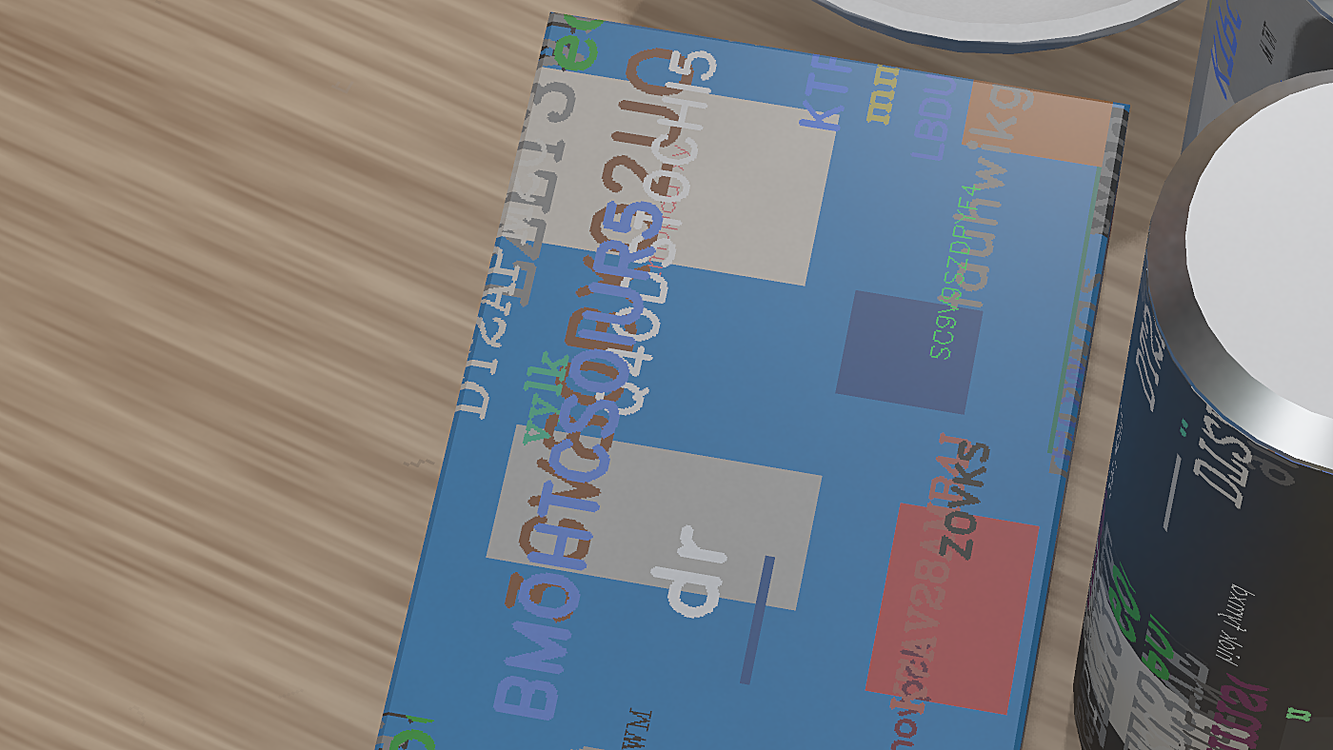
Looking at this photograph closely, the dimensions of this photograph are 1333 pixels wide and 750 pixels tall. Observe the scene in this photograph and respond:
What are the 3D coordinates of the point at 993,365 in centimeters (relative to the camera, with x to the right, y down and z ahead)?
(4.4, -0.1, 63.6)

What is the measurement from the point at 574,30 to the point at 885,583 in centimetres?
9.5

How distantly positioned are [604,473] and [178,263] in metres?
0.090

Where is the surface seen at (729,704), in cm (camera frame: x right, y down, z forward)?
(0.8, 4.3, 61.4)

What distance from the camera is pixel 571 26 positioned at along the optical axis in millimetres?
661

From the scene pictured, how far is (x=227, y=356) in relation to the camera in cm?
68.0

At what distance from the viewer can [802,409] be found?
63.3 cm

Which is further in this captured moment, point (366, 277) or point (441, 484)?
point (366, 277)

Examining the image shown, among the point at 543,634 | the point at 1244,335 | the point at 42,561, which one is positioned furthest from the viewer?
the point at 42,561

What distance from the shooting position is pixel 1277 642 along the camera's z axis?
56.9cm

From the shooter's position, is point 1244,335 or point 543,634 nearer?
point 1244,335

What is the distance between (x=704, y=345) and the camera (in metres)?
0.638

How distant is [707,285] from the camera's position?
25.28 inches

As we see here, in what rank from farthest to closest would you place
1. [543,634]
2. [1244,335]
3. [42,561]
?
[42,561] > [543,634] > [1244,335]

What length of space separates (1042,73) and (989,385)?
0.265 feet

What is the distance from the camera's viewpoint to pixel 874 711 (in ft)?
2.012

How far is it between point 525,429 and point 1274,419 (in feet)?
0.450

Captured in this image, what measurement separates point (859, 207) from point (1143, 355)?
10.7cm

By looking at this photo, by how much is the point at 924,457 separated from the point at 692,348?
3.5cm

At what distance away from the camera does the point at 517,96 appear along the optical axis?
2.293 ft

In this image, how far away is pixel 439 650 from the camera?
618mm

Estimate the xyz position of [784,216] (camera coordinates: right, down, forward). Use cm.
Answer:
(1.6, -2.2, 64.7)
